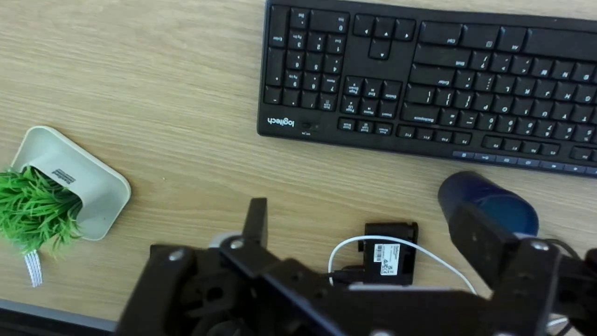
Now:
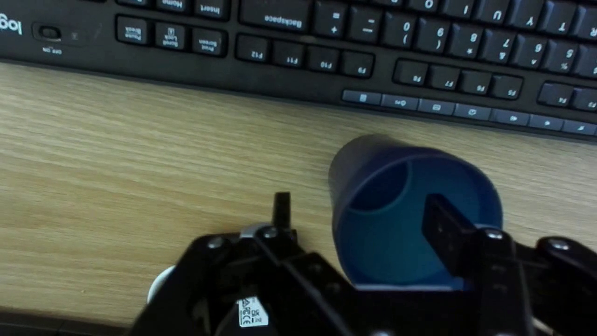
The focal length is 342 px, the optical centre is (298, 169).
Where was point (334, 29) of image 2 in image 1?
[450, 122]
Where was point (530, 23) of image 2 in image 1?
[564, 117]
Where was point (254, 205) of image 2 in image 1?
[393, 208]
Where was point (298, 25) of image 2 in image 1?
[431, 121]
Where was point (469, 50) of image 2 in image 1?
[527, 131]
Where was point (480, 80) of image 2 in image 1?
[533, 146]
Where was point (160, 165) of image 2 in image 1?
[343, 185]
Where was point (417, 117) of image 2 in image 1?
[495, 164]
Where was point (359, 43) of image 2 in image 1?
[463, 128]
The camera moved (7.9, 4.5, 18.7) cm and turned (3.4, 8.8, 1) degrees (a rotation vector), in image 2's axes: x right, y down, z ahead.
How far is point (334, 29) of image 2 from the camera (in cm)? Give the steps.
Same point in image 1: (450, 122)
Lens distortion: small
Corrected for the turn = (450, 122) rotated by (-3.4, -8.8, -1) degrees = (389, 142)
Shift in y = 142 - 29 = 113 px
Pixels from centre = 142 - 169 = -27 px
Depth = (focal length * move down - pixels from centre * move ahead) / shift = (342 * 4.5 - (-27) * 18.7) / 113 = (1539 - (-504.9)) / 113 = 2043.9 / 113 = 18.1 cm
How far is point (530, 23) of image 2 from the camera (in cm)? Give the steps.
Same point in image 1: (564, 117)
Lens distortion: small
Corrected for the turn = (564, 117) rotated by (-3.4, -8.8, -1) degrees = (486, 138)
Shift in y = 138 - 23 = 115 px
Pixels from centre = 138 - 169 = -31 px
Depth = (focal length * move down - pixels from centre * move ahead) / shift = (342 * 4.5 - (-31) * 18.7) / 115 = (1539 - (-579.7)) / 115 = 2118.7 / 115 = 18.4 cm
